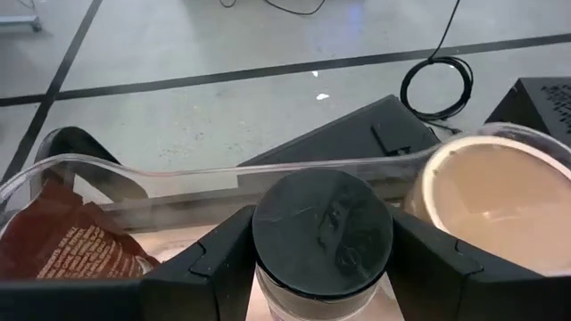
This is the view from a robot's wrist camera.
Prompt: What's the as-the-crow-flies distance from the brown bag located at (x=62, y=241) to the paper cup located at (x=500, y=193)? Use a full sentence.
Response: The brown bag and the paper cup are 15.6 cm apart.

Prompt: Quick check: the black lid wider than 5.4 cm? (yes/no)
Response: No.

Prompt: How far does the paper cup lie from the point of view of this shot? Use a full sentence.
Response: The picture puts the paper cup at a depth of 9.9 cm.

